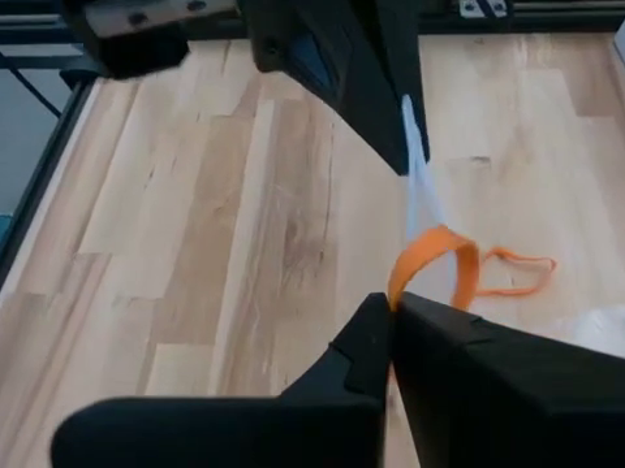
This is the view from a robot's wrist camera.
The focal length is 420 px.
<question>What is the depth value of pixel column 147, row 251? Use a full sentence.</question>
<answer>The image puts pixel column 147, row 251 at a depth of 36.1 cm.</answer>
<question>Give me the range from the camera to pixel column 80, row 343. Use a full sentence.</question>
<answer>Seen from the camera, pixel column 80, row 343 lies at a depth of 32.8 cm.</answer>
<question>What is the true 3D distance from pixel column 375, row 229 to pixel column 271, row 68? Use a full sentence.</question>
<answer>Between pixel column 375, row 229 and pixel column 271, row 68, the distance is 19.9 cm.</answer>
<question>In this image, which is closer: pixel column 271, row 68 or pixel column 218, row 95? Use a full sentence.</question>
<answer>Depth-wise, of pixel column 271, row 68 and pixel column 218, row 95, the nearer is pixel column 271, row 68.</answer>
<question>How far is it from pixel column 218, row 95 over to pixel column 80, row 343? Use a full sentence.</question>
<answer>The distance from pixel column 218, row 95 to pixel column 80, row 343 is 26.4 cm.</answer>
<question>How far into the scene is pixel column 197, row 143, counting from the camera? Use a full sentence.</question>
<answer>In camera coordinates, pixel column 197, row 143 has a depth of 41.4 cm.</answer>
